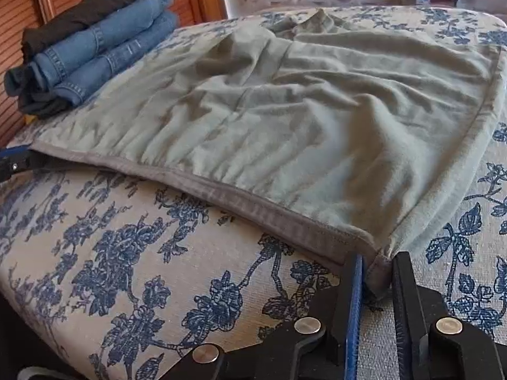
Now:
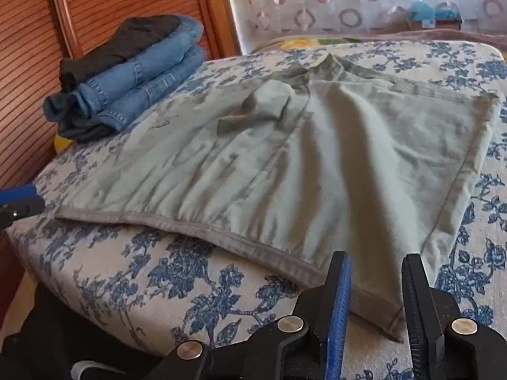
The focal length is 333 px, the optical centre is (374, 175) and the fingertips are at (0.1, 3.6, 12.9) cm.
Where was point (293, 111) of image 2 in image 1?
[274, 55]
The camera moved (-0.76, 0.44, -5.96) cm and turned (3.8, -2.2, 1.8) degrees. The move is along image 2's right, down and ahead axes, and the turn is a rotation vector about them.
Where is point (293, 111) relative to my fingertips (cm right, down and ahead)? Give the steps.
In image 1: (274, 55)
Lens distortion: too large to triangulate
Depth ≈ 31.6 cm
Right of the camera ≈ -7.9 cm
Down from the camera ≈ -6.3 cm
Offset = (right, down, depth) − fingertips = (-7.9, -6.3, 31.6) − (0.1, 3.6, 12.9) = (-8.0, -9.9, 18.7) cm
Would closing now pinch that exact spot? no
